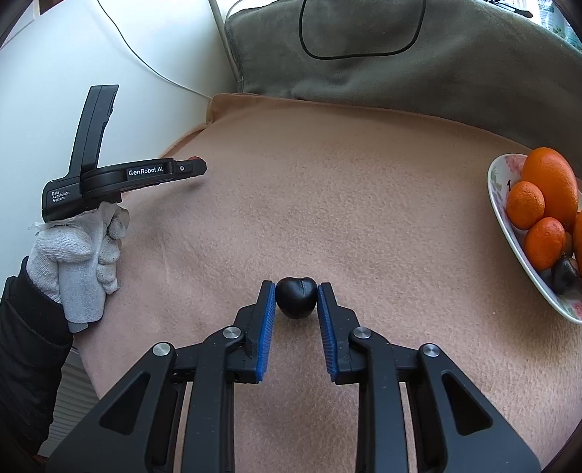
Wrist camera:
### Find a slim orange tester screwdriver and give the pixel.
This photo doesn't show any slim orange tester screwdriver.

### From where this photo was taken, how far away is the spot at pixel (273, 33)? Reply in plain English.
About 25.9cm.

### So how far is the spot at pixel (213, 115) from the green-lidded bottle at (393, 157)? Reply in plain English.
No green-lidded bottle in view, so I can't say.

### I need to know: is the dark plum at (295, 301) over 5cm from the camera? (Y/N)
Y.

